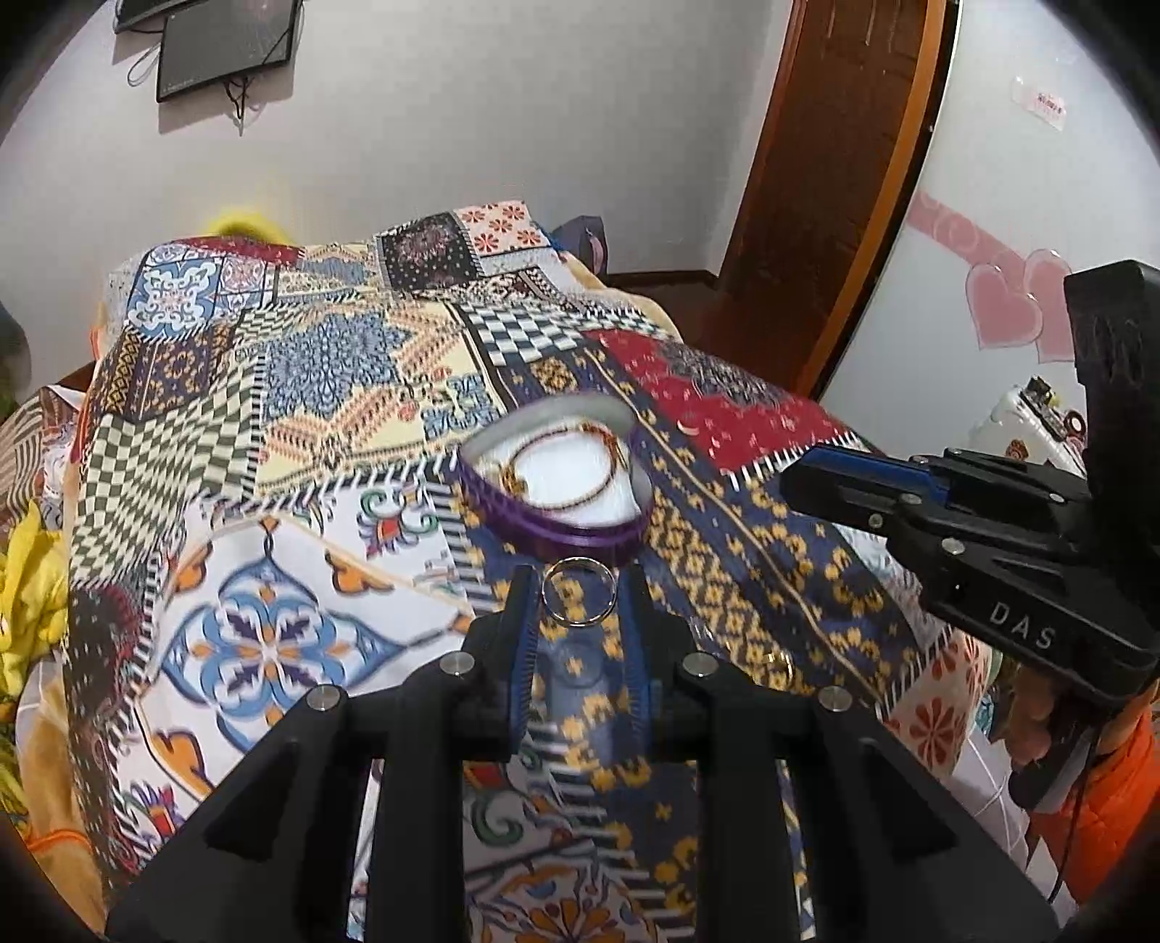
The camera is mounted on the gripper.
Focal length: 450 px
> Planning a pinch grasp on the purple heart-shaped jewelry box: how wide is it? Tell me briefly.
The purple heart-shaped jewelry box: about 9.3 cm.
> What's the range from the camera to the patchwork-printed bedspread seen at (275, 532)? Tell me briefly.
Maybe 19.8 cm.
